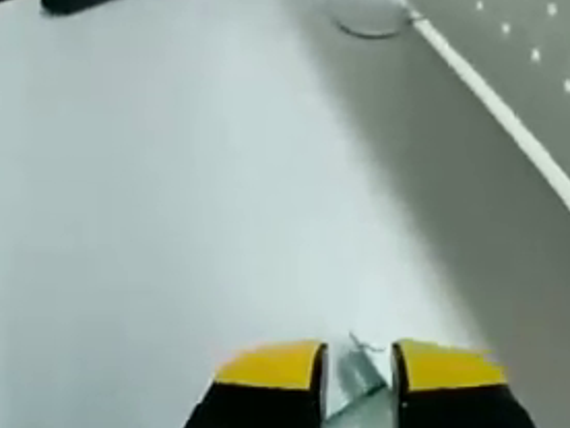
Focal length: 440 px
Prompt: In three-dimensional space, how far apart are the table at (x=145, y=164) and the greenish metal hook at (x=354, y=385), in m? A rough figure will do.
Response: About 0.14 m

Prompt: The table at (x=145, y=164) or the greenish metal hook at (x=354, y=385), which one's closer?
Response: The greenish metal hook

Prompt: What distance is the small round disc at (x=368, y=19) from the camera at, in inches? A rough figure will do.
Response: About 11 in

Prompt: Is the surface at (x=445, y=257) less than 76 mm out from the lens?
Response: No

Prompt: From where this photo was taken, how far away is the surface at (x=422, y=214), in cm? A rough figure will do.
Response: About 18 cm

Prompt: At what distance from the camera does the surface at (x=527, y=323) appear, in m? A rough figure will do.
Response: About 0.15 m

